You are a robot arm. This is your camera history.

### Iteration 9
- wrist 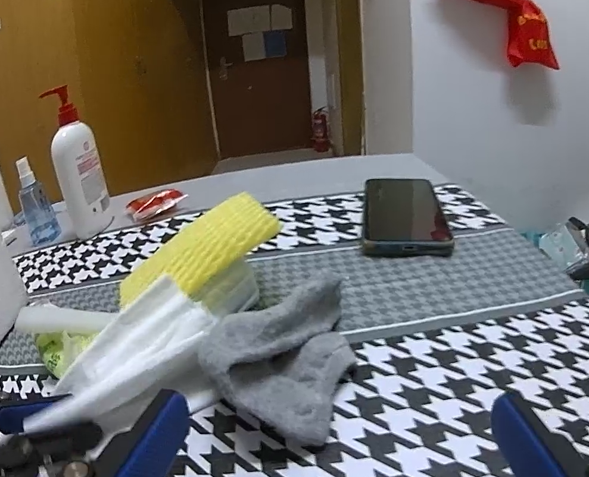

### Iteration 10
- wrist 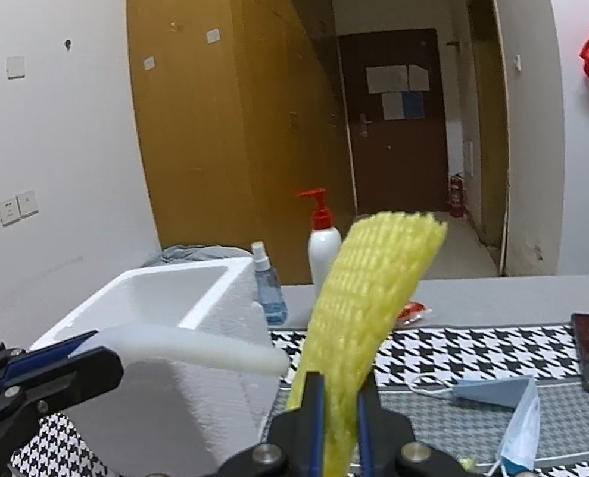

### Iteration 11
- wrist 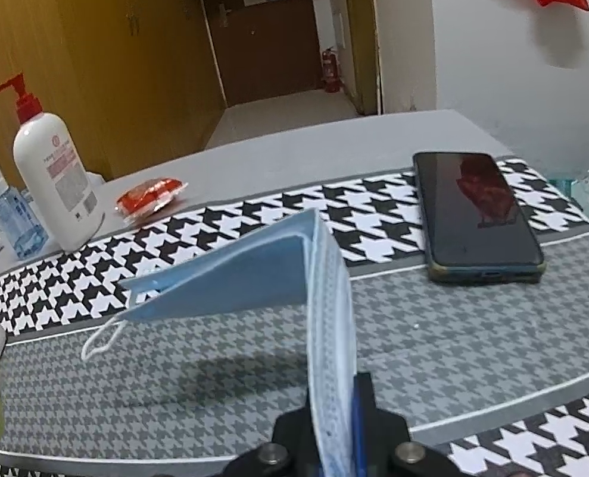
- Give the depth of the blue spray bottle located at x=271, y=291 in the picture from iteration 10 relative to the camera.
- 55.1 cm
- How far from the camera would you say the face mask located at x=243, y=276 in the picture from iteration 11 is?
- 13.1 cm
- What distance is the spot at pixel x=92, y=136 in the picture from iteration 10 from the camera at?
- 137.9 cm
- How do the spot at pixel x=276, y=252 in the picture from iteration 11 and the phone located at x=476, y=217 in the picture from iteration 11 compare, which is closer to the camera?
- the spot at pixel x=276, y=252 in the picture from iteration 11
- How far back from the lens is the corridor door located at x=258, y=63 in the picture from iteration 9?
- 348.1 cm
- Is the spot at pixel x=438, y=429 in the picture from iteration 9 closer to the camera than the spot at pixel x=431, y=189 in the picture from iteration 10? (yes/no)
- yes
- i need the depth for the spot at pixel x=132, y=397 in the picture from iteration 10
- 23.2 cm
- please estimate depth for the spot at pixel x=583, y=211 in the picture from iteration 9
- 139.3 cm
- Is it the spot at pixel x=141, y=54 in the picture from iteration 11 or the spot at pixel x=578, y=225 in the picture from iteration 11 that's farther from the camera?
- the spot at pixel x=141, y=54 in the picture from iteration 11
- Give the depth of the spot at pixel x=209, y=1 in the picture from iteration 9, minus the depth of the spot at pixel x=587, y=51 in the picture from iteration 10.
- 230.2 cm
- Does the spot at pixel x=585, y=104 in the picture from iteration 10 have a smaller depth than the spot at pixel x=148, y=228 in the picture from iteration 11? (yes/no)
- no
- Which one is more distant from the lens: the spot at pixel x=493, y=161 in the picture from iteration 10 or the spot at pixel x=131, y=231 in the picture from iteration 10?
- the spot at pixel x=493, y=161 in the picture from iteration 10
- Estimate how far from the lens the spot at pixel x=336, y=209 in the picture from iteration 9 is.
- 38.0 cm
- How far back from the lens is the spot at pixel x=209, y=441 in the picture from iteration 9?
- 15.3 cm
